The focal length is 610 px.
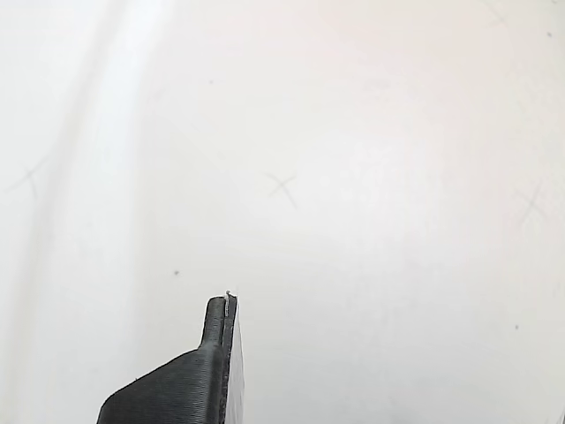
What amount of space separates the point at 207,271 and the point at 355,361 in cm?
6.3

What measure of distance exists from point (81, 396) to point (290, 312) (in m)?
0.084

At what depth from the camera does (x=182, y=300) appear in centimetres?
21.5

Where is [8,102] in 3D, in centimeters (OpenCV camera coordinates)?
(-13.2, -5.1, 24.2)

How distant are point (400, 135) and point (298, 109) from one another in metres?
0.043

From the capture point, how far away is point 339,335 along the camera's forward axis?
214 millimetres

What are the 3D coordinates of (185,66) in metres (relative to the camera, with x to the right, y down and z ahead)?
(-0.049, -0.064, 0.255)

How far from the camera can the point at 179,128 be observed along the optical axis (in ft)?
0.795

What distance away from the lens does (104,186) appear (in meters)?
0.230

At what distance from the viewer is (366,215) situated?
233mm

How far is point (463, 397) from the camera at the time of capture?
20.8 cm

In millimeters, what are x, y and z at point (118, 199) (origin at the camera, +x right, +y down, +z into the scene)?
(-70, -6, 228)

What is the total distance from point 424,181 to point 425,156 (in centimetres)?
1.2

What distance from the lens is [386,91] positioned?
257 mm

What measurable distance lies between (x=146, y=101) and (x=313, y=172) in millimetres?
77

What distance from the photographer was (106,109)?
244 millimetres

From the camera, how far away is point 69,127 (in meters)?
0.239

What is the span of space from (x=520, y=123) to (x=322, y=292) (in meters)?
0.121
